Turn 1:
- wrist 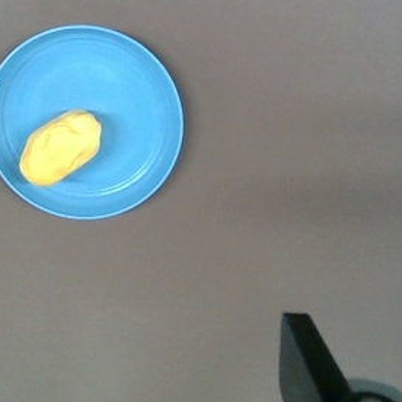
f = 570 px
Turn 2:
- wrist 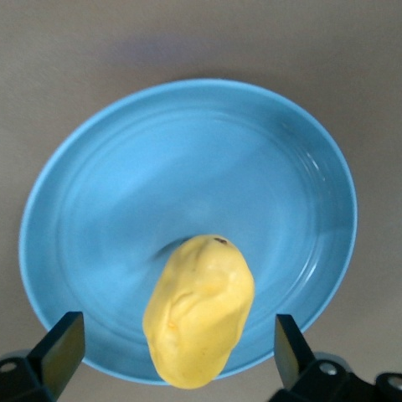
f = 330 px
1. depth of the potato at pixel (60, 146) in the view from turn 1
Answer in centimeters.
approximately 53.2 centimetres
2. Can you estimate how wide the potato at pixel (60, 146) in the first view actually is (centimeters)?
approximately 5.3 centimetres
